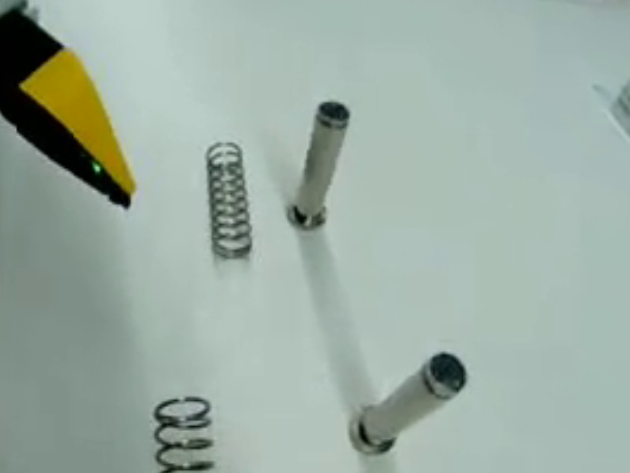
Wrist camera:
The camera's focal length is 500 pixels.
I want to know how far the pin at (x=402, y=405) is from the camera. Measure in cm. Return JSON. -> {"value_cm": 13.1}
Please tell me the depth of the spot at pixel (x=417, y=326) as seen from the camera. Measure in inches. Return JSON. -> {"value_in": 7.6}
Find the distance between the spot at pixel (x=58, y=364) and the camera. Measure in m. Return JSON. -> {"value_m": 0.152}
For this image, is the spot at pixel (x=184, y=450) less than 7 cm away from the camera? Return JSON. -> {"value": false}
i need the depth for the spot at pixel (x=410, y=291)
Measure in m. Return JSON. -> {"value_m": 0.202}
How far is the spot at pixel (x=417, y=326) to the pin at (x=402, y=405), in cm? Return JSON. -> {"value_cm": 6.4}
